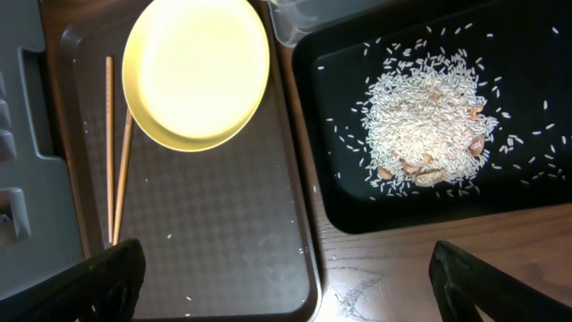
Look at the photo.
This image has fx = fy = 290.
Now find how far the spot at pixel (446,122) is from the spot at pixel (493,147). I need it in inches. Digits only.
1.8
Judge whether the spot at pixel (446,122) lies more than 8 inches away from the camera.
Yes.
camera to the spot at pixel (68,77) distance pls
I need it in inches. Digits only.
15.3
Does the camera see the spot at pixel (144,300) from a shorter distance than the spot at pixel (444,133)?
No.
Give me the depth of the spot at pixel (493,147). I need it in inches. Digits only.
10.1
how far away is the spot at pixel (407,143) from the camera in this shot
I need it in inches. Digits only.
10.9
